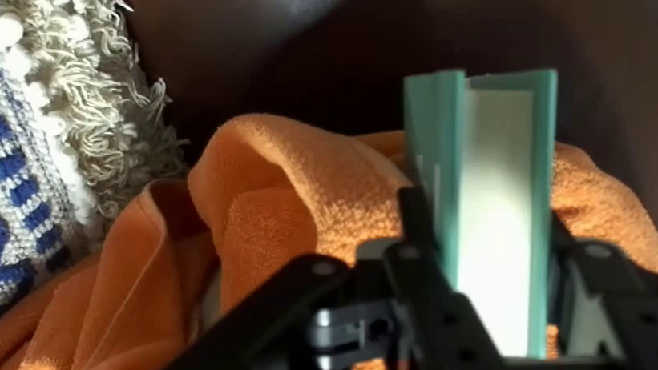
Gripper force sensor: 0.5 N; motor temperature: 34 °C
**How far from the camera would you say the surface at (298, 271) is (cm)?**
Its depth is about 11.9 cm.

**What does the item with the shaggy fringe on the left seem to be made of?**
It seems to be made of woven yarn or fabric.

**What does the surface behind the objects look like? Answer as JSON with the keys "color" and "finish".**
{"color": "dark brown", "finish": "smooth"}

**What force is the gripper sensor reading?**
0.5 N

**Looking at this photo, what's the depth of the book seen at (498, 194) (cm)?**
Roughly 14.3 cm from the viewpoint.

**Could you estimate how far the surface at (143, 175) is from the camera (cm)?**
Maybe 42.0 cm.

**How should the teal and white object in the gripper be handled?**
Hold it firmly but gently by its sides so that it doesn't slip or get crushed.

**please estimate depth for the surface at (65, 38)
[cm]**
Close to 34.9 cm.

